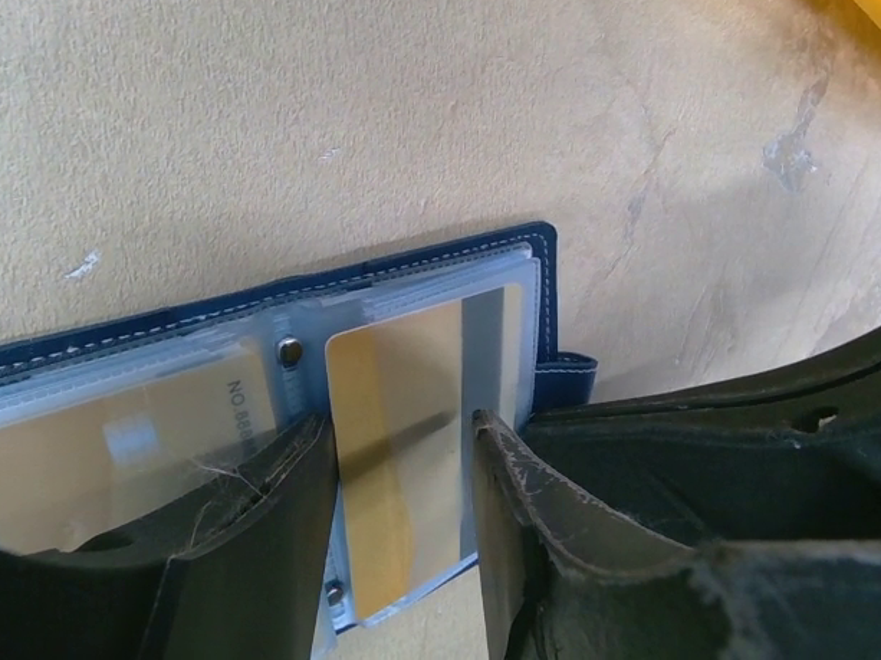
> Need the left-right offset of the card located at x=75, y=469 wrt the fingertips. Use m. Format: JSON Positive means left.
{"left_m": 0.064}
